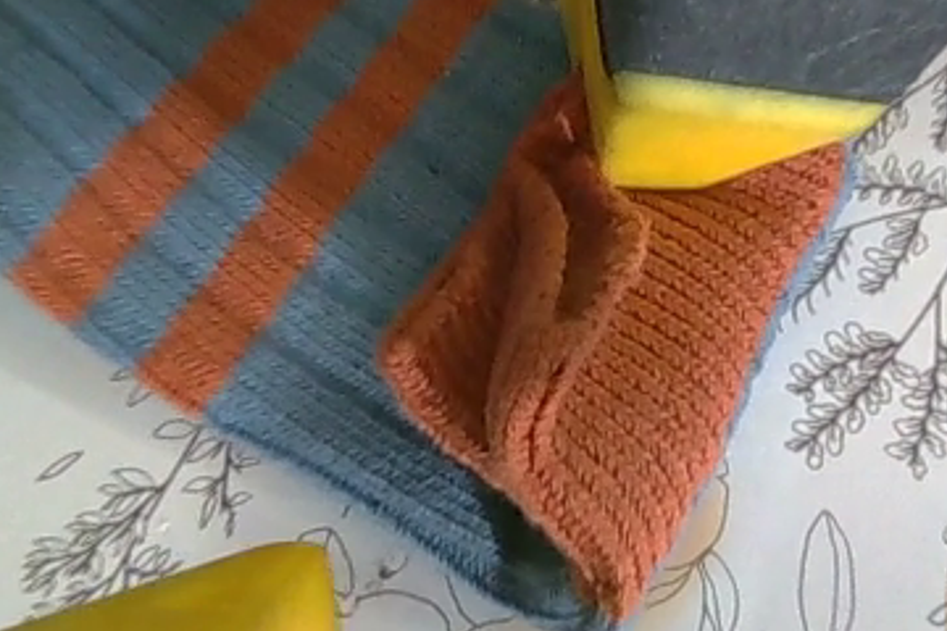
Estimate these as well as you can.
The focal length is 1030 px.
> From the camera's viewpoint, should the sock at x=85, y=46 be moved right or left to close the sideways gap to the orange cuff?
Right
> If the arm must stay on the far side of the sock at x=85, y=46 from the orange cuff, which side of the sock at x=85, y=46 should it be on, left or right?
Left
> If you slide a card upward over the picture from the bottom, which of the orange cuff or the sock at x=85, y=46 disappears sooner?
The orange cuff
